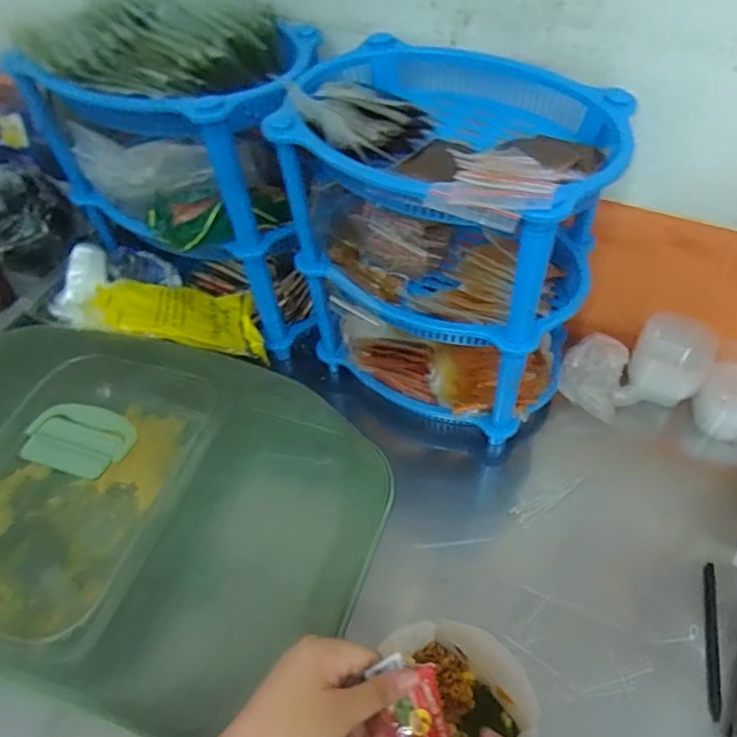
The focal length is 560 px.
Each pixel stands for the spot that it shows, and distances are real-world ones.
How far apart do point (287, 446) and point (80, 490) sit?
0.726 feet

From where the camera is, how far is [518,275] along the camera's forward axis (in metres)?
0.440

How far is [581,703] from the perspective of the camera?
0.448 m

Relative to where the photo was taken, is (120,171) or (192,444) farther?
(120,171)

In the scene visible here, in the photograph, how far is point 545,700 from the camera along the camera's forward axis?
0.450 m

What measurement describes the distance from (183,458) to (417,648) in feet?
0.931

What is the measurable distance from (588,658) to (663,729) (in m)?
0.076

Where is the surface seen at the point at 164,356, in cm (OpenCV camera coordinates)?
(-19.6, -0.9, 56.3)

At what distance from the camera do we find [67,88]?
21.83 inches

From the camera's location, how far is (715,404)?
60.0cm

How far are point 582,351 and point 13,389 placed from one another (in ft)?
1.980

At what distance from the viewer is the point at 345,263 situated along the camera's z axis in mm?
611

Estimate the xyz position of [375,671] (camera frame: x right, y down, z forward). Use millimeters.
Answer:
(5, 190, 339)

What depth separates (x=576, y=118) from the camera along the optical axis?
48.7cm

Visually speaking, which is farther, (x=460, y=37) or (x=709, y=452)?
(x=709, y=452)

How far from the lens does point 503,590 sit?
0.528 metres

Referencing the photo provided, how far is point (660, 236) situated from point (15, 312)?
2.374 feet

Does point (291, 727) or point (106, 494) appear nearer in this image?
point (291, 727)

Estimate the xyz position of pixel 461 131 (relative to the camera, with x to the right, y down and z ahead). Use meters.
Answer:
(0.086, -0.213, 0.522)

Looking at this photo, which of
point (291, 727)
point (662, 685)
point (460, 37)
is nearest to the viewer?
point (291, 727)

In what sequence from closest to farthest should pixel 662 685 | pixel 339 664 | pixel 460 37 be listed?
pixel 339 664 → pixel 662 685 → pixel 460 37

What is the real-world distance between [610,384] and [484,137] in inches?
11.82

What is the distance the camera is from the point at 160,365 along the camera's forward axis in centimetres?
57.4
